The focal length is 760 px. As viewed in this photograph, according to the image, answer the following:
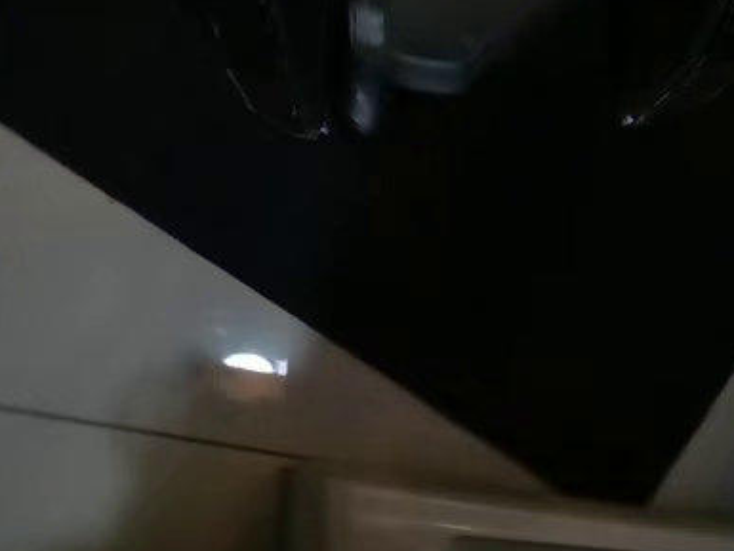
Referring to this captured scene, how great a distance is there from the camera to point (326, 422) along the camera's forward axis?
2.125ft

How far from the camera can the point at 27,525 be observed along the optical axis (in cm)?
62.9

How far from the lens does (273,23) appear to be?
0.254 ft

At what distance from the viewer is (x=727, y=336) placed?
66.9 cm

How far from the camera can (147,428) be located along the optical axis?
0.631m

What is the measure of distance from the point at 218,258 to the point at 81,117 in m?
0.151

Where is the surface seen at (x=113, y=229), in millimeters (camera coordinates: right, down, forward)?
(-199, -37, 605)

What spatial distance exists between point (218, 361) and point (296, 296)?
0.270 feet

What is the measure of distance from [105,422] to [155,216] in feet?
0.559

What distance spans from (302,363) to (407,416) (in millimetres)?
101

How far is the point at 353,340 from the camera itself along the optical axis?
63.7 cm

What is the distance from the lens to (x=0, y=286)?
0.602m

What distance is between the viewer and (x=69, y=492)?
630 millimetres

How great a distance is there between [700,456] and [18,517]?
0.586 m

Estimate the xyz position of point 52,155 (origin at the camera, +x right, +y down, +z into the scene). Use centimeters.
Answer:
(-24.2, -9.3, 58.9)

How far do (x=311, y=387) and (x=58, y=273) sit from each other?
0.724 ft

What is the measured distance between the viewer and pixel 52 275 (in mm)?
605

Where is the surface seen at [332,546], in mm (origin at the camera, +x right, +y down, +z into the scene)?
(-21, 168, 485)
